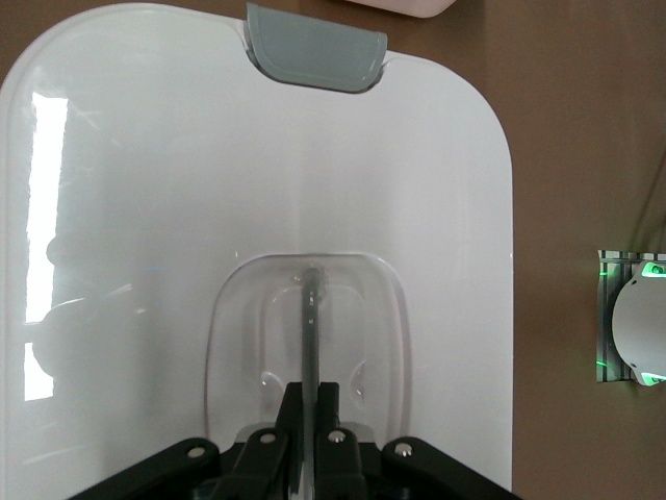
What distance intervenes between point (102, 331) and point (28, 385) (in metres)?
0.029

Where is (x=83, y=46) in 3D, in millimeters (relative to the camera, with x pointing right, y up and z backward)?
(-99, 82, -157)

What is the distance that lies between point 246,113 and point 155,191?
54mm

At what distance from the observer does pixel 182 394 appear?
6.71 inches

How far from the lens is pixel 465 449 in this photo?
0.632 feet

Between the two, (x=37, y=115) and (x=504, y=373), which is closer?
(x=37, y=115)

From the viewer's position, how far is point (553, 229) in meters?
0.557

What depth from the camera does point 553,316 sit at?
552 mm

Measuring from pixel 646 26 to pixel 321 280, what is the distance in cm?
77.0

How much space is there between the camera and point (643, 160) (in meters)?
0.629

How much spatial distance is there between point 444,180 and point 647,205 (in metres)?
0.615

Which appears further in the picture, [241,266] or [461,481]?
[241,266]

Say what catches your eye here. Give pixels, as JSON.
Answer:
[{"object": "clear recessed handle", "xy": [311, 311]}]

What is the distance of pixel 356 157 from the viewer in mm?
196

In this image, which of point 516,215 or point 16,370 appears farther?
point 516,215

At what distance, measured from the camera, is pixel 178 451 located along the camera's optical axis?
10.9cm

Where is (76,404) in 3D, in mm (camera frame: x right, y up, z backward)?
(-98, -57, -151)

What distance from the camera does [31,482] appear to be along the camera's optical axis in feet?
0.459
